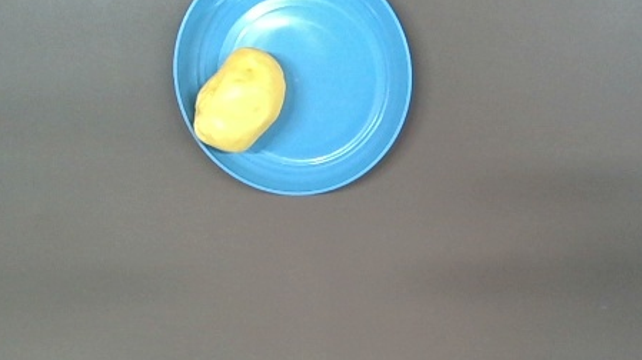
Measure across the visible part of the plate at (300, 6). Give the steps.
Real span ~ 19.9 cm
Opposite edges: (175, 72), (411, 72)
Apparent span = 411 - 175 = 236 px
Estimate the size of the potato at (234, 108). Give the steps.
Real span ~ 9.0 cm
Opposite edges: (205, 141), (277, 60)
Apparent span = sqrt((277 - 205)**2 + (141 - 60)**2) = 108 px
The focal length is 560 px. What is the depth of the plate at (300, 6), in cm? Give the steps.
Depth = focal length * real span / apparent span = 560 * 19.9 / 236 = 47.2 cm
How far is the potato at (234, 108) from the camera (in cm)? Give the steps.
Depth = focal length * real span / apparent span = 560 * 9.0 / 108 = 46.7 cm
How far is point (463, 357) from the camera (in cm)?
56.6
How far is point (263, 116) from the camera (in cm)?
45.4
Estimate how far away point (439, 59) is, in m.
0.481
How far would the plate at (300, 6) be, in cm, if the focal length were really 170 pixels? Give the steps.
Depth = focal length * real span / apparent span = 170 * 19.9 / 236 = 14.3 cm
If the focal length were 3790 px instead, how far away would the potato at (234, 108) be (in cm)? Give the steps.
Depth = focal length * real span / apparent span = 3790 * 9.0 / 108 = 315.8 cm
